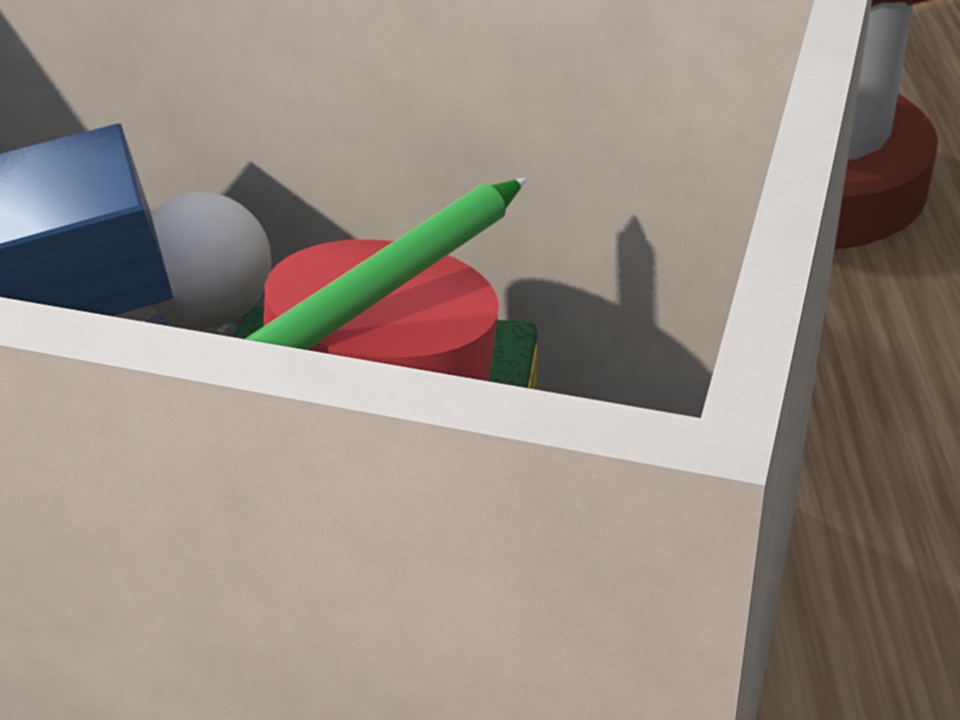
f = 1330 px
the ball at (210, 259) depth from viewpoint (cm) = 40.0
the point at (381, 542) camera distance (cm) = 23.1
camera depth of the point at (823, 80) (cm) = 27.6
depth reading for the point at (98, 121) (cm) = 44.4
